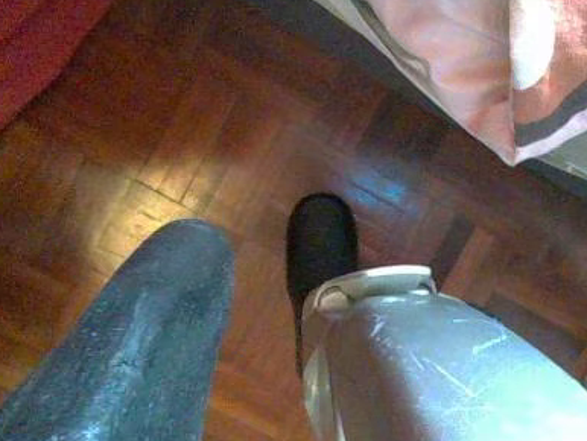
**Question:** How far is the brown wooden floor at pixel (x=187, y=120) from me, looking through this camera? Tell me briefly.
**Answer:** Around 628 millimetres.

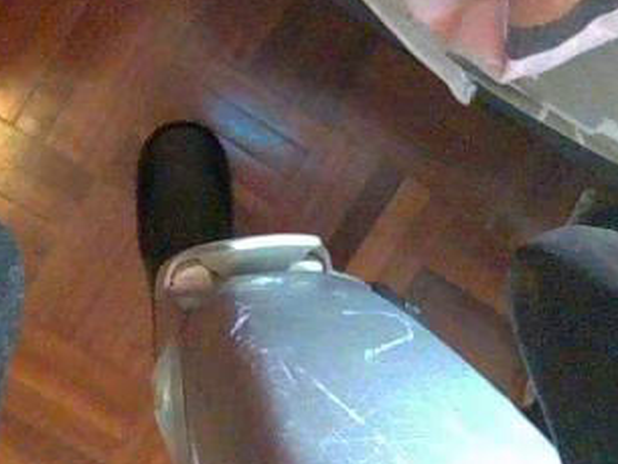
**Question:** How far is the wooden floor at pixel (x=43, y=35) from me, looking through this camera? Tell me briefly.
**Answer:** Around 589 millimetres.

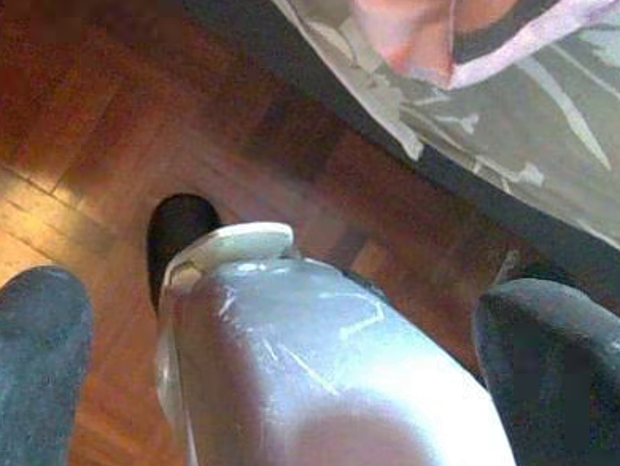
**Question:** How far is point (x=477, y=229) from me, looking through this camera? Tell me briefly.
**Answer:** Around 654 millimetres.

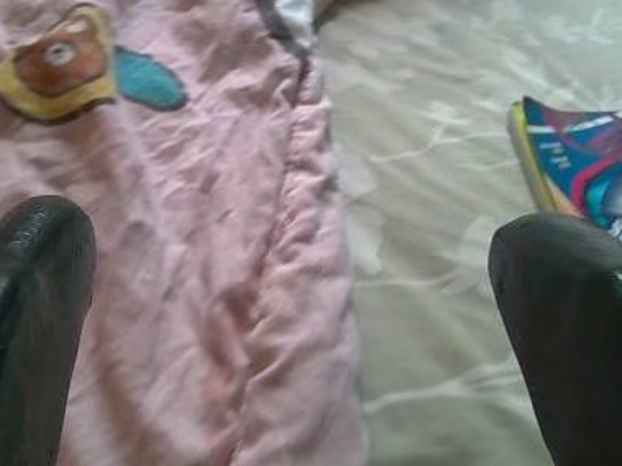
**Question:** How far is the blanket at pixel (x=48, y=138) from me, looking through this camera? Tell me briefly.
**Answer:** Around 267 millimetres.

